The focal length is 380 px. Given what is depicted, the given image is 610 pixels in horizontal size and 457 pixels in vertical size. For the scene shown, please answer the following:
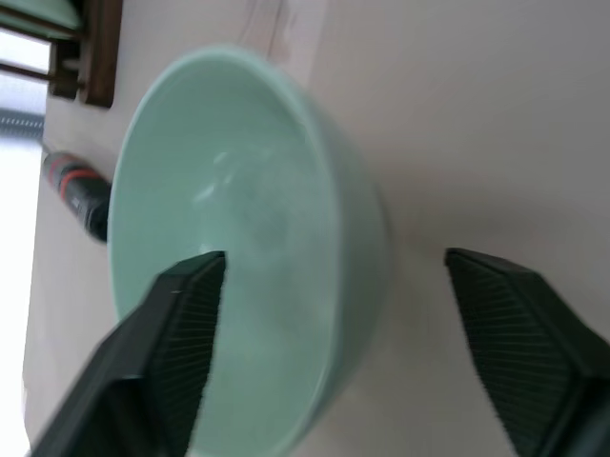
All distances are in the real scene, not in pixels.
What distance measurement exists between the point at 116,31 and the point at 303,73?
0.251 metres

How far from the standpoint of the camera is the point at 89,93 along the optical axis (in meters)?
0.334

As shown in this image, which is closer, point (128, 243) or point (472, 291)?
point (472, 291)

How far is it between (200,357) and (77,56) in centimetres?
37.4

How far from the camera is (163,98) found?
140mm

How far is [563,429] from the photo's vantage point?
6.3 cm

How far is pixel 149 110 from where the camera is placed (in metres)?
0.145

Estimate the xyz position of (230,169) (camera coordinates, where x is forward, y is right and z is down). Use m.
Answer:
(0.171, -0.033, -0.028)

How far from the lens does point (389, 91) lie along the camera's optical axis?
13.7 cm

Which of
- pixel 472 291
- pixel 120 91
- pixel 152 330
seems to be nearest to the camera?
pixel 152 330

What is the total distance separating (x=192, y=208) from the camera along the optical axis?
6.92 inches

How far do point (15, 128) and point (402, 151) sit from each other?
677 mm

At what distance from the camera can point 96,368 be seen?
6.1 centimetres

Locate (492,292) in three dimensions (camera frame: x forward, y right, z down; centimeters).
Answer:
(7.9, 4.0, 1.3)

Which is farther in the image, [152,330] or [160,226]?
[160,226]

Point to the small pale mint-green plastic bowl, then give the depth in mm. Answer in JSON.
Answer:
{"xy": [257, 237], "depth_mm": 173}

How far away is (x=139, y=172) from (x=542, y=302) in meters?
0.152

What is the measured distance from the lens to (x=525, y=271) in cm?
7.7
